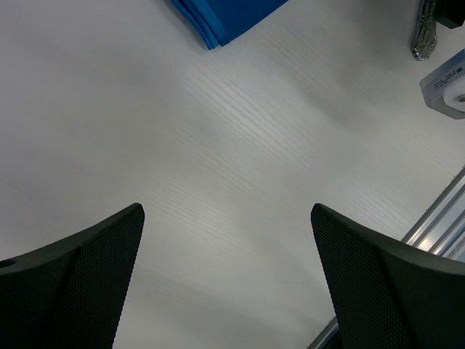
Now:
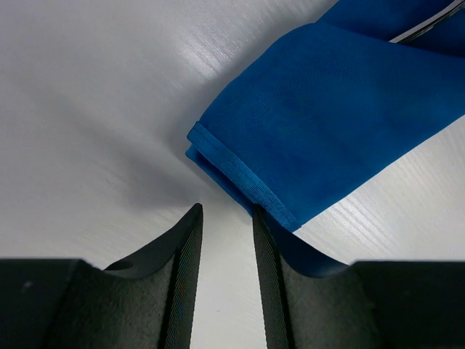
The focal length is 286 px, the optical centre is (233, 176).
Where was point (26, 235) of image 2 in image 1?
[63, 61]
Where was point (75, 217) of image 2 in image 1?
[89, 49]
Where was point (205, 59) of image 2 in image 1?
out of view
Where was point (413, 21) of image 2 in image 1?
out of view
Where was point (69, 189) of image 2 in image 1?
[85, 28]
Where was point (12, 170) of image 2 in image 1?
[54, 14]
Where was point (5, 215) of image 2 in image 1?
[51, 46]
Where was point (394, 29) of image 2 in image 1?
out of view
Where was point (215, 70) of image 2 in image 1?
out of view
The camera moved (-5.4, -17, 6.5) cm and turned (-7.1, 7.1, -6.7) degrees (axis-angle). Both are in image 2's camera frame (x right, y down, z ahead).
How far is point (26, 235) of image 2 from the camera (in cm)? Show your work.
In image 1: (63, 61)
Lens distortion: small
Corrected for the turn = (63, 61) rotated by (7.1, -7.1, 6.7) degrees = (16, -20)
Shift in y = -20 - 235 = -255 px
Pixels from centre = -20 - 176 = -196 px
Depth = (focal length * move down - pixels from centre * move ahead) / shift = (286 * (-17) - (-196) * 6.5) / (-255) = (-4862 - (-1274)) / (-255) = -3588 / (-255) = 14.1 cm
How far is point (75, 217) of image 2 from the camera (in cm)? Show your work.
In image 1: (89, 49)
Lens distortion: small
Corrected for the turn = (89, 49) rotated by (7.1, -7.1, 6.7) degrees = (49, -29)
Shift in y = -29 - 217 = -246 px
Pixels from centre = -29 - 176 = -205 px
Depth = (focal length * move down - pixels from centre * move ahead) / shift = (286 * (-17) - (-205) * 6.5) / (-246) = (-4862 - (-1332.5)) / (-246) = -3529.5 / (-246) = 14.3 cm
